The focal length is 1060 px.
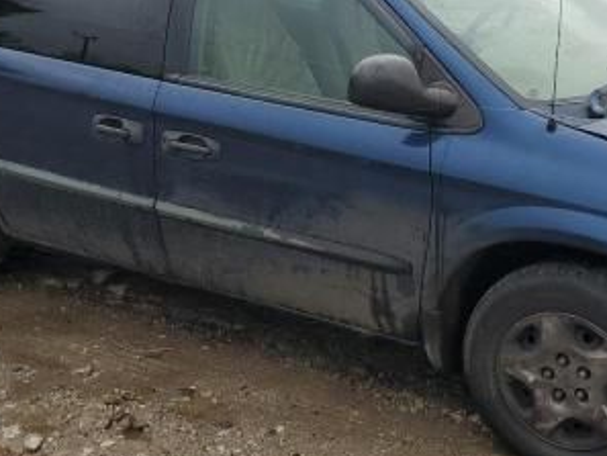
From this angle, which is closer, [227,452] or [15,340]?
[227,452]

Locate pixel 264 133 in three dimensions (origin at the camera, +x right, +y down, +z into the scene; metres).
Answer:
(-0.13, -0.33, 3.65)

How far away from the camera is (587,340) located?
10.5 ft

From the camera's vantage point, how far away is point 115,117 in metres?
3.99

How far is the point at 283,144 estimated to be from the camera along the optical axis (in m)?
3.61

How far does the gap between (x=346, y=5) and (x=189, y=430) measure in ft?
5.09

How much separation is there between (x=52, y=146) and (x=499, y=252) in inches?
74.7

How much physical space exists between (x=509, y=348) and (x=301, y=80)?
1.16 m

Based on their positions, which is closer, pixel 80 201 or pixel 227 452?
pixel 227 452

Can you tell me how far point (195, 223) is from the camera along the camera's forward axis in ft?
12.8

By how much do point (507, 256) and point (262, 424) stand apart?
41.1 inches

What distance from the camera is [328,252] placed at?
3623 mm

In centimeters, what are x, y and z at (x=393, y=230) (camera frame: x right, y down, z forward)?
(30, 1, 347)

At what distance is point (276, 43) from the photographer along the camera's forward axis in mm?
3714

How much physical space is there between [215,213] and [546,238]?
4.12 ft

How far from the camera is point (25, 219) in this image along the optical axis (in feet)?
14.8

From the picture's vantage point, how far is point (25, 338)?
4.44m

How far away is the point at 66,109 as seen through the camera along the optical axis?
163 inches

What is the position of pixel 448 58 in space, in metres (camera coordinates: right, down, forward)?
(0.47, -0.55, 3.39)

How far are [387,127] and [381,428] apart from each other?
1055 mm
